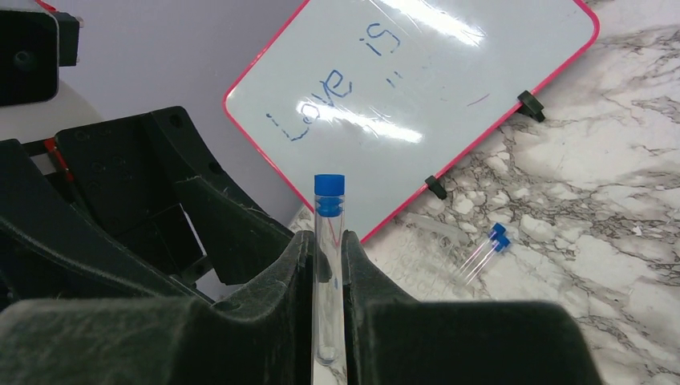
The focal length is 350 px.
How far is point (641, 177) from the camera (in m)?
0.331
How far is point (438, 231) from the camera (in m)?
0.447
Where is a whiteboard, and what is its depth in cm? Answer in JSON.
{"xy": [386, 80], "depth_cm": 45.9}
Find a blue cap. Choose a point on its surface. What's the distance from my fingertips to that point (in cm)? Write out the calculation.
Where the fingertips would meet: pixel (329, 239), depth ≈ 14.9 cm
Blue cap: pixel (329, 182), depth ≈ 14.0 cm
Ahead = object depth - fingertip depth = 14.0 - 14.9 = -0.9 cm
Right of the fingertips ≈ 0.0 cm
Down from the fingertips ≈ -2.4 cm
Distance = √(ahead² + right² + down²) = √((-0.9)² + 0.0² + (-2.4)²) = 2.6 cm
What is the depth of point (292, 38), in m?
0.479
